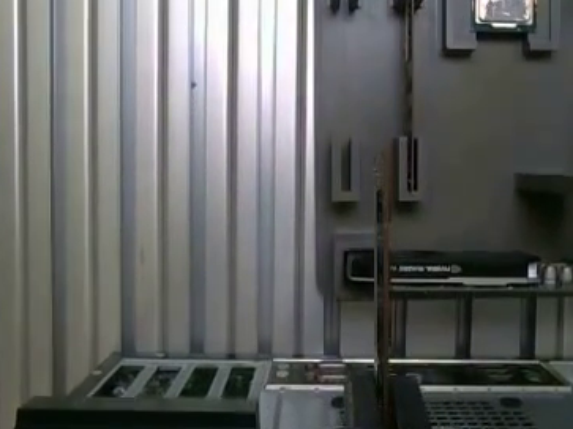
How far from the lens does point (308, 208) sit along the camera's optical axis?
14.21 inches

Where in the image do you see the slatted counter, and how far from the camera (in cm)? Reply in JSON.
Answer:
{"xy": [149, 133], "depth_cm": 36.1}

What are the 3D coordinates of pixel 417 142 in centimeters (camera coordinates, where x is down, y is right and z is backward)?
(-3.9, 7.1, -33.4)

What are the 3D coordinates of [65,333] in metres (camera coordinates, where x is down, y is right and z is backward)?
(0.069, -0.127, -0.371)

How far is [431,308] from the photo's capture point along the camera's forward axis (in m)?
0.365

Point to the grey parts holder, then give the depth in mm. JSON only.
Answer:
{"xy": [463, 119], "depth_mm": 348}

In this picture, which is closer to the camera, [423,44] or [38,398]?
[38,398]

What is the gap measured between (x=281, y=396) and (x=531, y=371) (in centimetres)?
14.2

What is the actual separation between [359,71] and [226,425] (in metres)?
0.206

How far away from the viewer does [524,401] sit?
0.297m

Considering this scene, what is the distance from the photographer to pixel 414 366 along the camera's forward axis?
1.143 feet

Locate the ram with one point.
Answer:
[382, 267]

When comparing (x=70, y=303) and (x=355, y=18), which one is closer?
(x=355, y=18)

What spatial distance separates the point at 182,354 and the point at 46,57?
0.609 ft

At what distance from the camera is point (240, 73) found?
1.172ft

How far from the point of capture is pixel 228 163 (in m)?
0.361

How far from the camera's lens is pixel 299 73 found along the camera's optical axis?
1.166ft

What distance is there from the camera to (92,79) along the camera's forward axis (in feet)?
1.182

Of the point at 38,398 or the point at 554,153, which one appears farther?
the point at 554,153
